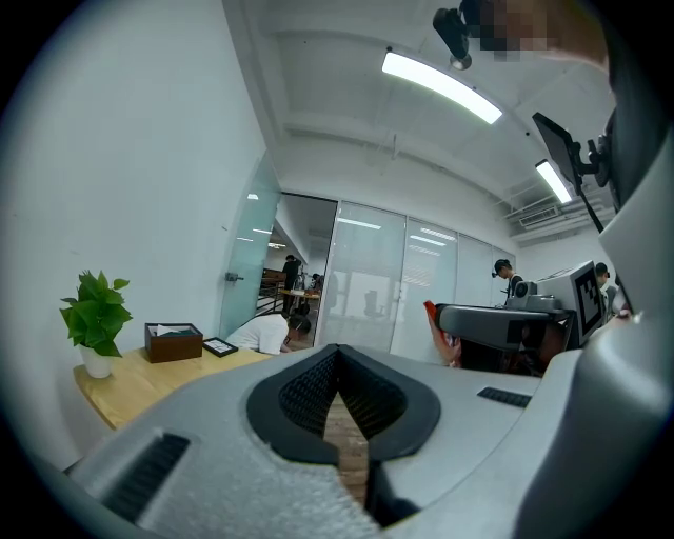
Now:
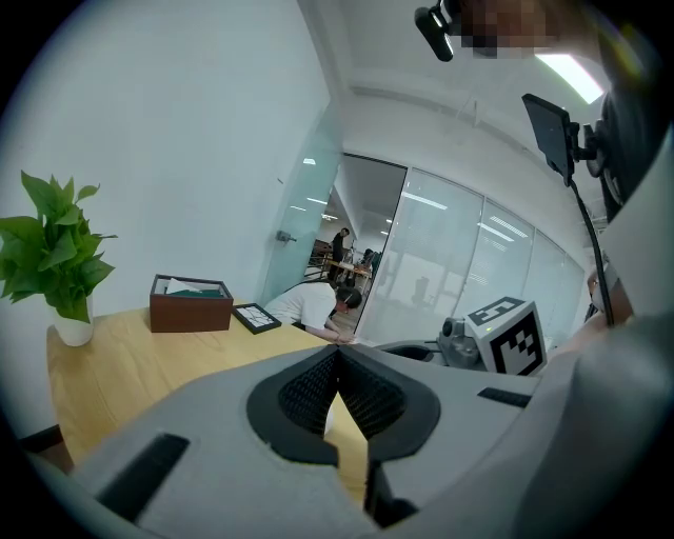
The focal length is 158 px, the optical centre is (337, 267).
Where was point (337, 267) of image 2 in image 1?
[289, 296]
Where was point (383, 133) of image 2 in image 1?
[316, 170]
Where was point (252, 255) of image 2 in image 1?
[206, 296]
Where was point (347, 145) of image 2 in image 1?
[283, 185]
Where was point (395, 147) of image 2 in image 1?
[326, 183]
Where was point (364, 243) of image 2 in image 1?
[314, 267]
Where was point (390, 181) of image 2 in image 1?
[325, 210]
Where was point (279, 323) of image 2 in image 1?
[237, 349]
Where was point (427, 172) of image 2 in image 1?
[354, 203]
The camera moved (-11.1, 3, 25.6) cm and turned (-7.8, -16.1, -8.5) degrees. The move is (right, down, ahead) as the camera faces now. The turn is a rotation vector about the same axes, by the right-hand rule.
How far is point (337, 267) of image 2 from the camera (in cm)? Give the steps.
Same point in image 1: (289, 296)
Lens distortion: small
Without the rotation = (289, 296) rotated by (7.8, 16.1, 8.5) degrees = (333, 270)
Shift in x = 333 - 337 = -4 px, too small to triangulate
Depth by eye ≈ 365.6 cm
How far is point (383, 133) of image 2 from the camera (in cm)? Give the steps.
Same point in image 1: (316, 170)
Lens distortion: too large to triangulate
Depth by eye ≈ 171.9 cm
